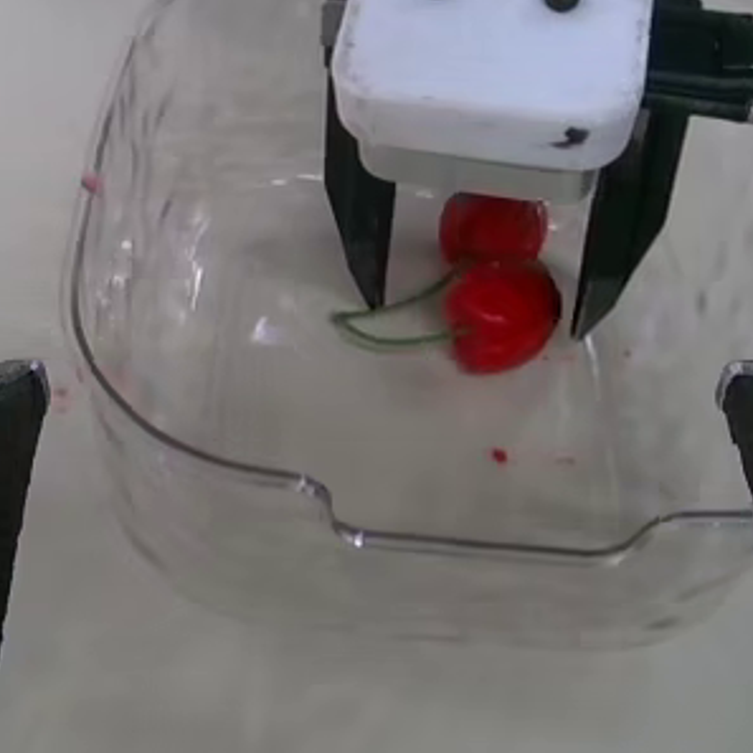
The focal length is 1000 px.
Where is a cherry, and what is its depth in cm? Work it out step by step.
Position in the image: (482, 229)
Edges: (439, 229), (546, 229)
Size in pixels = 546 − 439 = 107 px
Actual size ≈ 2.9 cm
Depth = focal length × actual size / size in pixels = 1000 × 2.9 / 107 = 27.1 cm
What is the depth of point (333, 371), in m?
0.27
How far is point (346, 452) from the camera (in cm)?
25.1
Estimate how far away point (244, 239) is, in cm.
29.1
